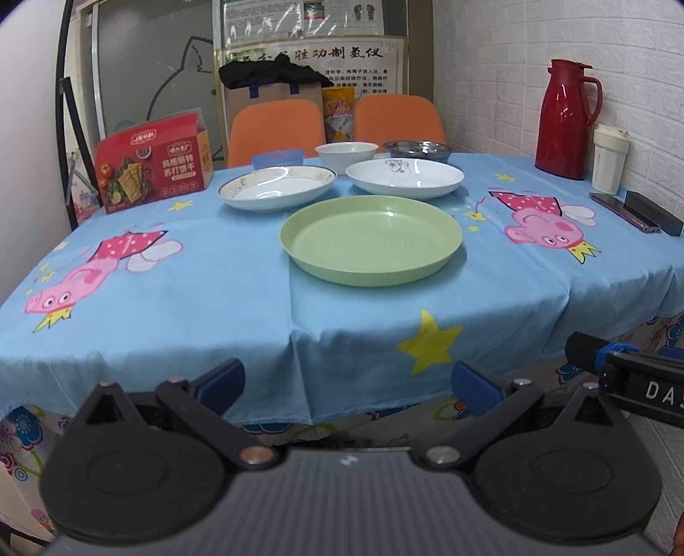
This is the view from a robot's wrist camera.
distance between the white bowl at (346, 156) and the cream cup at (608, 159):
56.9 cm
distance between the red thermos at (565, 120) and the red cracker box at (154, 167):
88.6 cm
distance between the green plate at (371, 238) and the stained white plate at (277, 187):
23.7 cm
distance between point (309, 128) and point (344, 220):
82.2 cm
